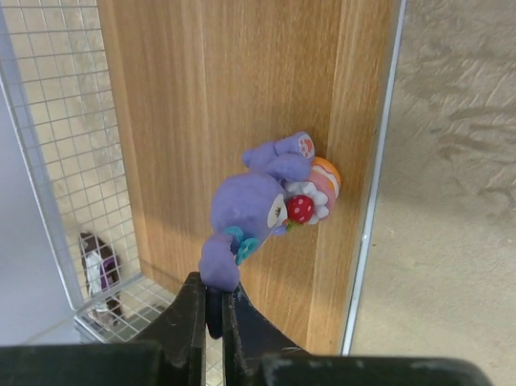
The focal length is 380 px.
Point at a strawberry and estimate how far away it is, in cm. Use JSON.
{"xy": [300, 208], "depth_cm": 15.8}
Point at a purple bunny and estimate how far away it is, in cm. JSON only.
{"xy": [285, 158], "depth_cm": 15.6}
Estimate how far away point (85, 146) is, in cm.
34.7
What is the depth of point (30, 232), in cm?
46.9
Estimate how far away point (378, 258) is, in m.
0.194
